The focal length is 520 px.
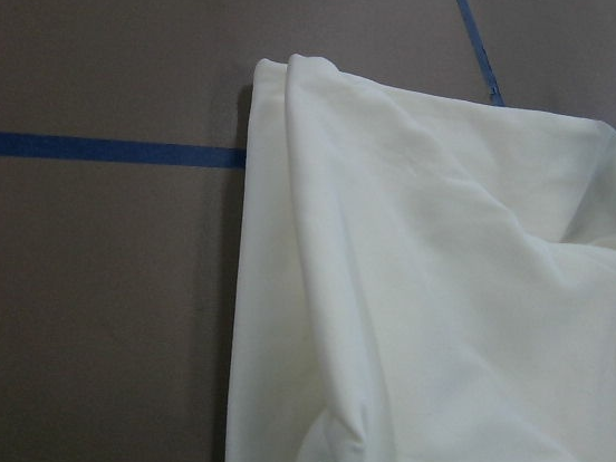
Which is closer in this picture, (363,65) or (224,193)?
(224,193)

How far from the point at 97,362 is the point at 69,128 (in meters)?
0.09

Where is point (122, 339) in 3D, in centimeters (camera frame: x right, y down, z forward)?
(-6.5, 3.8, 18.4)

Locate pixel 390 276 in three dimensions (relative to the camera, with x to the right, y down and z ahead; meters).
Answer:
(0.035, 0.020, 0.225)

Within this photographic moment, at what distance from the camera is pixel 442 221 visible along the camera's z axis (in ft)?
0.83

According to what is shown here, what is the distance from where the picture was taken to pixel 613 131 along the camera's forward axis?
330 mm

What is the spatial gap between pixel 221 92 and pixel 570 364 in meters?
0.22

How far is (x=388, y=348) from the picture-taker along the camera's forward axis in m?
0.21

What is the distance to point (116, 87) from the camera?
0.721 ft

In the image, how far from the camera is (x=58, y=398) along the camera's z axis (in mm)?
170

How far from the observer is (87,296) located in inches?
7.27

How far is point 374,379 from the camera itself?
186mm

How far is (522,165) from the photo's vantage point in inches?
11.63

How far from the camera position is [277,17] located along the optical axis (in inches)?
10.72

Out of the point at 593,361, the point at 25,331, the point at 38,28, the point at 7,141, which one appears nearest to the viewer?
the point at 25,331

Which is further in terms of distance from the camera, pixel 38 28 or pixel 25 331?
pixel 38 28

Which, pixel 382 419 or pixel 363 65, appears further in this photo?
pixel 363 65

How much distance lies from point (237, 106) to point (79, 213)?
0.09 m

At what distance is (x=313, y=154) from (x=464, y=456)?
0.446 ft

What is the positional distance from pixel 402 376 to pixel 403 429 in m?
0.02

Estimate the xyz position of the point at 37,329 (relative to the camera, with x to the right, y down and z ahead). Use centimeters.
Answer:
(-9.1, 3.3, 17.5)

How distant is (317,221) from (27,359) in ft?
0.35

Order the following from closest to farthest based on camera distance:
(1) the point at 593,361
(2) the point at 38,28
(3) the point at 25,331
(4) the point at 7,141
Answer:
1. (3) the point at 25,331
2. (4) the point at 7,141
3. (2) the point at 38,28
4. (1) the point at 593,361
